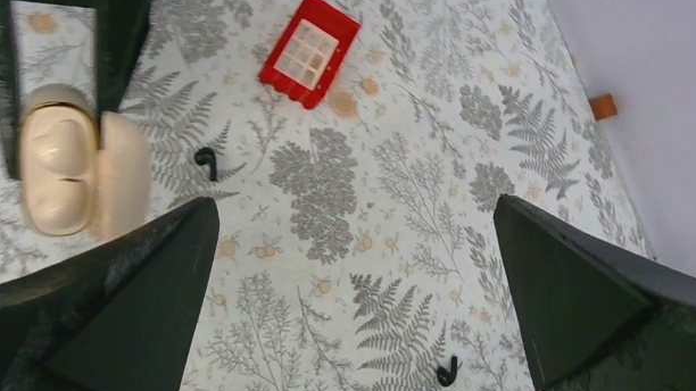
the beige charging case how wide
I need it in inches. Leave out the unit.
1.6
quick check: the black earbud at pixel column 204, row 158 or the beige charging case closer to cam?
beige charging case
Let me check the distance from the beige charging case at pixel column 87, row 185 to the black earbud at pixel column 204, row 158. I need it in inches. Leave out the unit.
10.4
